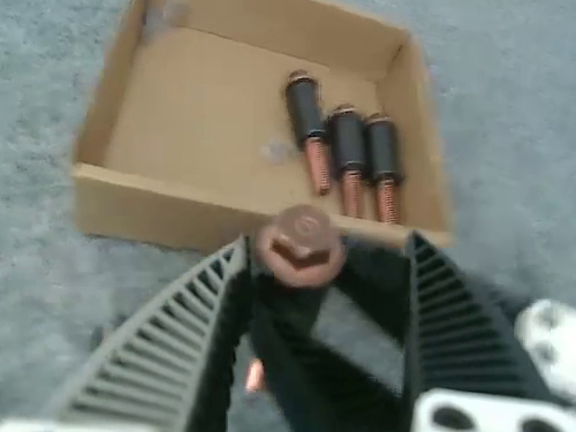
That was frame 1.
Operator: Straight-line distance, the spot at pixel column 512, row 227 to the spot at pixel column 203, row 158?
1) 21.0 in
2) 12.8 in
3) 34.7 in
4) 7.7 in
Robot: 4
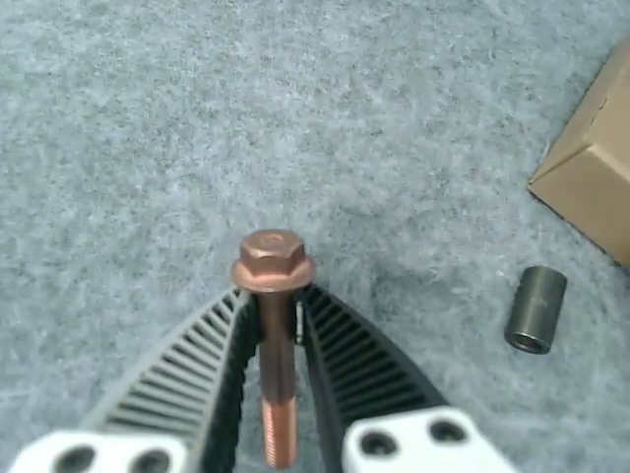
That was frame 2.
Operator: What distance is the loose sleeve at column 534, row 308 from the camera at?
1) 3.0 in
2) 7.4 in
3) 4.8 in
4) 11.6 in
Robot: 2
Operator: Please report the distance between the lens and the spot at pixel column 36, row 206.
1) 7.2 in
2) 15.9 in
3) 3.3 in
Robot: 1
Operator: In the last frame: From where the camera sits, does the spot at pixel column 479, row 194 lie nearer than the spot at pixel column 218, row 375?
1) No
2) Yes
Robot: 1
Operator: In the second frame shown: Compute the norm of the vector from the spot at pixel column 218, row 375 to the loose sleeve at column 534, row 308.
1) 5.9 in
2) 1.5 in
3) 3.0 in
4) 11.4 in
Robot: 1
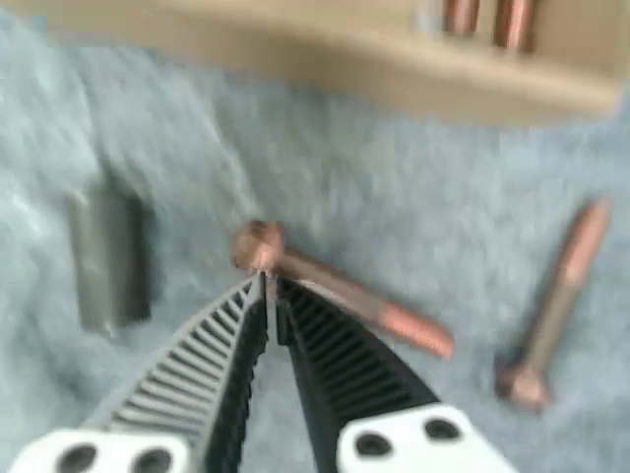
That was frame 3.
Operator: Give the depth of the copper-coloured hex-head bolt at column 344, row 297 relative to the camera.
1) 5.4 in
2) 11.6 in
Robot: 1
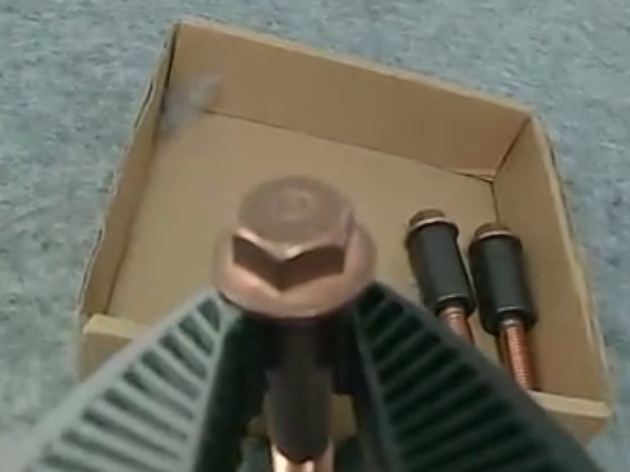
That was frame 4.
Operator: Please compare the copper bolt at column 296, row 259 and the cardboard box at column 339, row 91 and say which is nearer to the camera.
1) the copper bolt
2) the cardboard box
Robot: 1
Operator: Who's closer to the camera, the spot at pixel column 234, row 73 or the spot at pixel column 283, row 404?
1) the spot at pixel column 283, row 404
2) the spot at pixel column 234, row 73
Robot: 1
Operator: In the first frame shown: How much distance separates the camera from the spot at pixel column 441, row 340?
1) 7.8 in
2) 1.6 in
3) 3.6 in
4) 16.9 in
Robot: 3
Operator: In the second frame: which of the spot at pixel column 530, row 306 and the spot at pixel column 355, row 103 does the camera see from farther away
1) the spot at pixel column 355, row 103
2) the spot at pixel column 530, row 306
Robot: 1
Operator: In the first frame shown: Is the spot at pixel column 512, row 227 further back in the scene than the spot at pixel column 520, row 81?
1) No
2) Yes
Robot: 1
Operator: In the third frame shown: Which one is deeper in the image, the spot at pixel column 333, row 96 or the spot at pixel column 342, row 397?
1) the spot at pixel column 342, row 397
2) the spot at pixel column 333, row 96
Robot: 2
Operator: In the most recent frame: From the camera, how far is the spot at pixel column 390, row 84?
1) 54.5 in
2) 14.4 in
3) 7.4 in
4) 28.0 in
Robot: 2
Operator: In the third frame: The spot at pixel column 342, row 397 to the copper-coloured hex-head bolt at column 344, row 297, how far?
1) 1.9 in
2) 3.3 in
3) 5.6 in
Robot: 1
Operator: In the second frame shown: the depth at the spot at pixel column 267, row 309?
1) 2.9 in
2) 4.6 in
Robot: 2
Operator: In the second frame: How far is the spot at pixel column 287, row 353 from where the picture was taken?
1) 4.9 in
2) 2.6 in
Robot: 1
